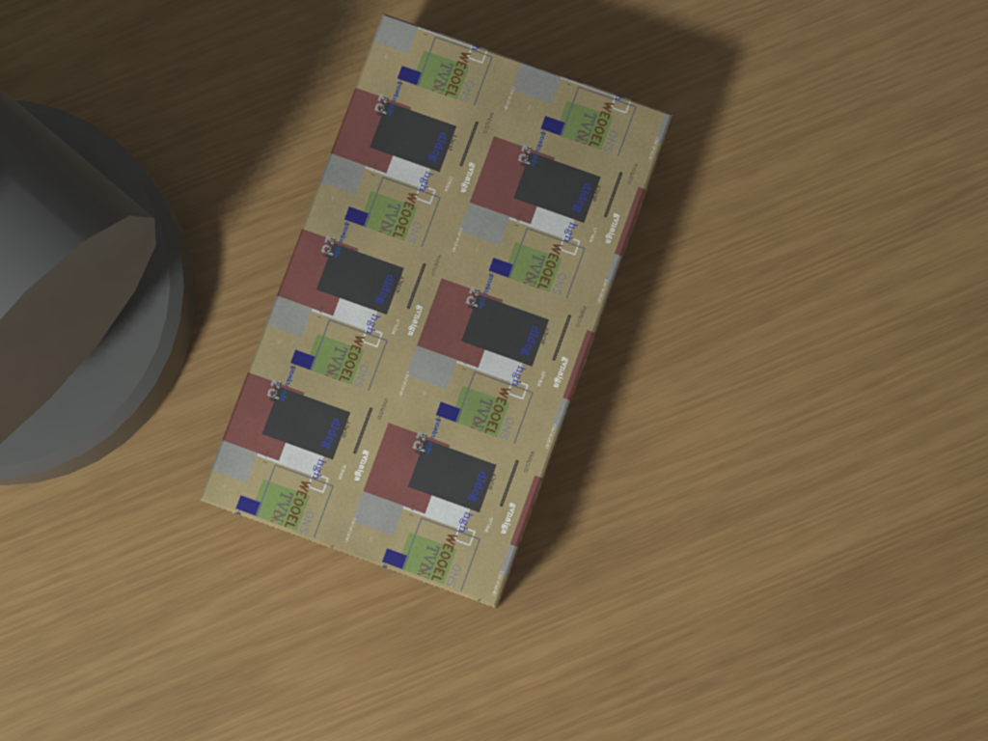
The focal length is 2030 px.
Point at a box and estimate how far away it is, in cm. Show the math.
Position in the image: (438, 310)
Edge pixels: (348, 554), (526, 63)
Size in the image = sqrt((526 - 348)^2 + (554 - 63)^2) = 522 px
True size: about 17.1 cm
Distance = focal length * true size / size in the image = 2030 * 17.1 / 522 = 66.5 cm
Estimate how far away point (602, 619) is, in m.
0.707
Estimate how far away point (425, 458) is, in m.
0.657
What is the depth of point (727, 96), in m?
0.729
